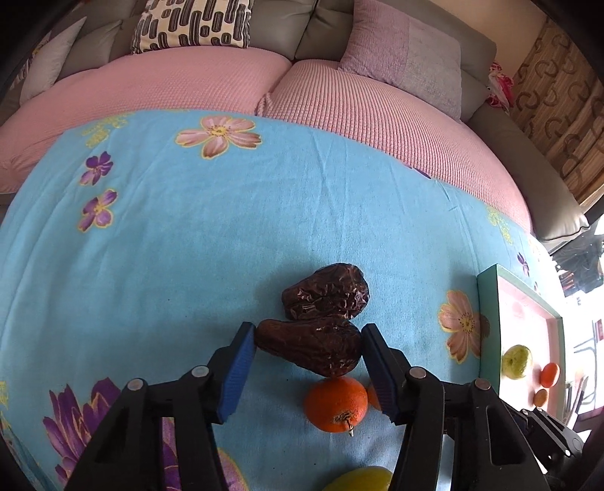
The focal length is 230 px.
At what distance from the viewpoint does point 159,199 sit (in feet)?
0.50

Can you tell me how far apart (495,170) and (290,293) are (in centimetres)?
62.0

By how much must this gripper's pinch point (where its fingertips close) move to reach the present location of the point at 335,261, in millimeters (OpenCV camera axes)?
(22, -38, 42)

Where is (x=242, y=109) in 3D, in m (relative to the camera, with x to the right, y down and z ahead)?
(-0.099, -0.245, 0.293)

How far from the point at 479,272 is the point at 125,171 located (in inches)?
15.55

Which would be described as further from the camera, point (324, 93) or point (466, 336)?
point (324, 93)

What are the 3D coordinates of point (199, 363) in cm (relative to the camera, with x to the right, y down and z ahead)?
(-6.3, 5.8, 11.8)

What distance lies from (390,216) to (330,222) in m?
0.07

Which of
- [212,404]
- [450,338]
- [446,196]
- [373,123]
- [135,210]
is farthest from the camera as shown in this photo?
[373,123]

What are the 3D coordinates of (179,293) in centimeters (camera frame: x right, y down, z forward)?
(-8.1, 1.7, 13.2)

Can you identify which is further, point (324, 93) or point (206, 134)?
point (324, 93)

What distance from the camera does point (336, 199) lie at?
0.657ft

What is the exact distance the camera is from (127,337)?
109 millimetres

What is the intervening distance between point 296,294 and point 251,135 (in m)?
0.18

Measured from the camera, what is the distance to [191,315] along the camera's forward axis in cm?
12.9

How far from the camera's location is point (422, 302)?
0.18 metres

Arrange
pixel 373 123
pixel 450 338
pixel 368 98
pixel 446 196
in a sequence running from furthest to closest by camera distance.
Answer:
1. pixel 368 98
2. pixel 373 123
3. pixel 446 196
4. pixel 450 338

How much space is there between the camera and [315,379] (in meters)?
0.13

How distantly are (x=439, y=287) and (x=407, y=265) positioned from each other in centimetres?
4.2

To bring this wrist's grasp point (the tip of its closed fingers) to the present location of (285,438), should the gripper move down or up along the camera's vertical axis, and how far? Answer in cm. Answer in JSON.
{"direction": "down", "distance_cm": 6.8}

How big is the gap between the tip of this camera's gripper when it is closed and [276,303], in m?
0.03

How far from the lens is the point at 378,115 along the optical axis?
0.33 metres

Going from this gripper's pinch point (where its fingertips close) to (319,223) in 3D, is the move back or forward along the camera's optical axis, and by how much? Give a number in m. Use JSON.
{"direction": "forward", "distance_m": 0.053}

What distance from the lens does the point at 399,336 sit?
16.1 centimetres

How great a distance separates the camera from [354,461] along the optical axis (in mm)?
110

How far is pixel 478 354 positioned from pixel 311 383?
17.5 cm

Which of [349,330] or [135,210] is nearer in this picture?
[349,330]
